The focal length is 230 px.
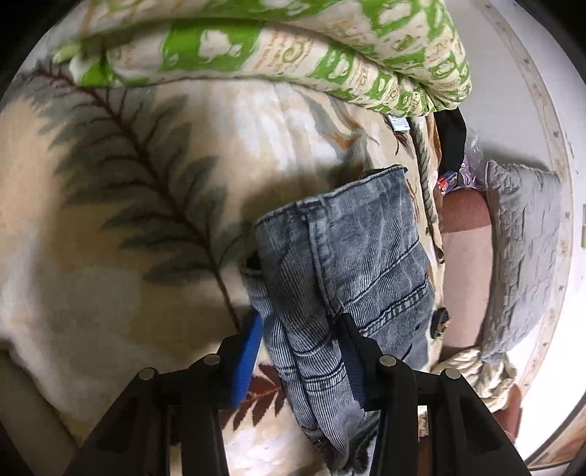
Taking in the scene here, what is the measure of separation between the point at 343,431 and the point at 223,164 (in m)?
0.202

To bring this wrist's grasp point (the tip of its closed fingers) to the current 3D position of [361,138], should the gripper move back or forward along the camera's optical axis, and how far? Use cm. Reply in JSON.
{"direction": "forward", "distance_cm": 6.5}

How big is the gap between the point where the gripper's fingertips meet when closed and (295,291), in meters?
0.031

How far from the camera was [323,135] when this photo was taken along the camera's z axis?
6.28 inches

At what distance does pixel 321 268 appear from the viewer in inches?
4.25

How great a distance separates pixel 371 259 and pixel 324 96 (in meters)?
0.153

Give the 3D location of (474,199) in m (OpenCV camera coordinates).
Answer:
(0.480, -0.157, 0.450)

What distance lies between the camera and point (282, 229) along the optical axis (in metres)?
0.104

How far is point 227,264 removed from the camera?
0.107 meters

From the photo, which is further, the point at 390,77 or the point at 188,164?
the point at 390,77

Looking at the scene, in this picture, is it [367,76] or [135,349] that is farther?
[367,76]

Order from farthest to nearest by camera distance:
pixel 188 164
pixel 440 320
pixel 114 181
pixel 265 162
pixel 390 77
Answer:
pixel 440 320 > pixel 390 77 > pixel 265 162 > pixel 188 164 > pixel 114 181

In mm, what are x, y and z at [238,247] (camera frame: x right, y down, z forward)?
(-29, -5, 111)

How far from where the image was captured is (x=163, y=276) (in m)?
0.085

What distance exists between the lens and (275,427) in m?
0.132

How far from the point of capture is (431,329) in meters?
0.458

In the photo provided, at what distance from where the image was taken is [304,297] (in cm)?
10.7

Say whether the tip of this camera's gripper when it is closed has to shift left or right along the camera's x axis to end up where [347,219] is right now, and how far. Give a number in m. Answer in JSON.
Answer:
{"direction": "right", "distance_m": 0.028}

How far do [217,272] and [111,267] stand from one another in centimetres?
5.1

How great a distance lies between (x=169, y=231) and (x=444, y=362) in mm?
787

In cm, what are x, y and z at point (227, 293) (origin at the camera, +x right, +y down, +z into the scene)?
(-3.4, 1.8, 10.7)

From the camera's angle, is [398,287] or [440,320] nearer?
[398,287]

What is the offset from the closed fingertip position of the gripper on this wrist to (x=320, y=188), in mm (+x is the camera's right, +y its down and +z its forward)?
(17, -84, 24)

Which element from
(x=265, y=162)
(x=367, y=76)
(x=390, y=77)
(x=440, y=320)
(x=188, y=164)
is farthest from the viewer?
(x=440, y=320)

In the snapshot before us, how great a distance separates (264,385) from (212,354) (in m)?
0.063

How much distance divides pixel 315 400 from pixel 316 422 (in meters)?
0.036

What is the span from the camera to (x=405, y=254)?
163 mm
